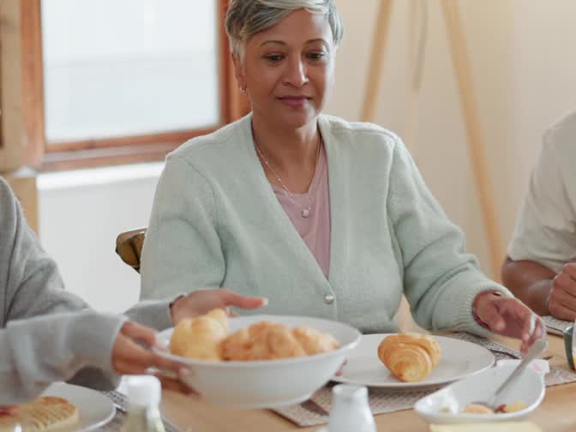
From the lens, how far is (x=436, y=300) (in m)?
2.11

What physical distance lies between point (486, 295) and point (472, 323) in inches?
2.0

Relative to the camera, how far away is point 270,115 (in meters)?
2.13

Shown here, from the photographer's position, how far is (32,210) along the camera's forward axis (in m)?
3.16

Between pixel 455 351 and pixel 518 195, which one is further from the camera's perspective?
pixel 518 195

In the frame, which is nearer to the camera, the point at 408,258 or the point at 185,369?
the point at 185,369

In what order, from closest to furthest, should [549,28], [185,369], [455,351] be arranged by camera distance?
[185,369]
[455,351]
[549,28]

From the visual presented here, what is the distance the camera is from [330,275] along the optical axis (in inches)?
82.0

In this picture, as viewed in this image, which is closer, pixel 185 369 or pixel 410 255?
pixel 185 369

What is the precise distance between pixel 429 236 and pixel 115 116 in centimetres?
195

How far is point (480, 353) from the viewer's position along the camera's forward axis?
1787 mm

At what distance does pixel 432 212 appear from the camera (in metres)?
2.24

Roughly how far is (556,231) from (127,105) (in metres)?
1.91

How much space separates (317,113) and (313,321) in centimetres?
63

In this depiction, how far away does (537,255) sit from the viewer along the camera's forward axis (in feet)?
7.85

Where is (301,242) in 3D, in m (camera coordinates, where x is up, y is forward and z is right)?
(-0.04, 2.08, 0.02)

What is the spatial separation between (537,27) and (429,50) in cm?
38

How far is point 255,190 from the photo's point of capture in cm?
210

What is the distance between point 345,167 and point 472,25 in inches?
74.8

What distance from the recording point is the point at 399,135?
155 inches

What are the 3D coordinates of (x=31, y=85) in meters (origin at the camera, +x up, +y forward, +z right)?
(0.38, 3.69, -0.74)

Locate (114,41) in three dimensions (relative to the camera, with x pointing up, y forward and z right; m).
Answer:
(0.54, 3.90, -0.53)

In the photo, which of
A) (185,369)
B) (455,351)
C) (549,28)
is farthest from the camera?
(549,28)
